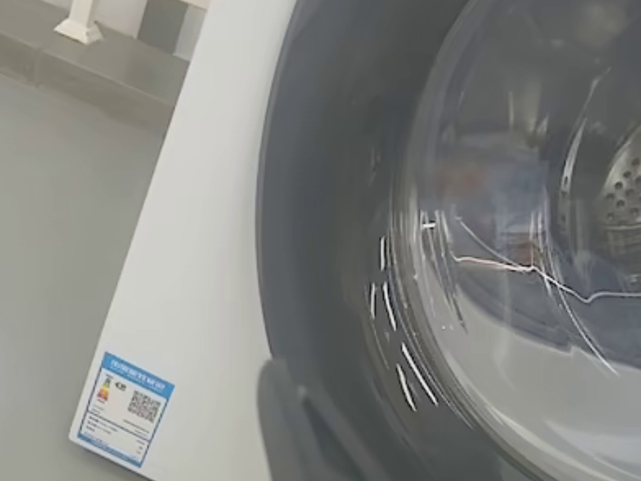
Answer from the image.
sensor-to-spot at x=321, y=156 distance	528mm
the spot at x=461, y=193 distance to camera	578mm
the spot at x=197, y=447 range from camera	671mm
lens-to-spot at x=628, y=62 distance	539mm
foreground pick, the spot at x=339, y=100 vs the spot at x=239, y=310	The spot at x=339, y=100
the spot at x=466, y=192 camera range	578mm
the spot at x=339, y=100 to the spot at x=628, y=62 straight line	174mm
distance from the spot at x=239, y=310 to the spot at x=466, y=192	182mm
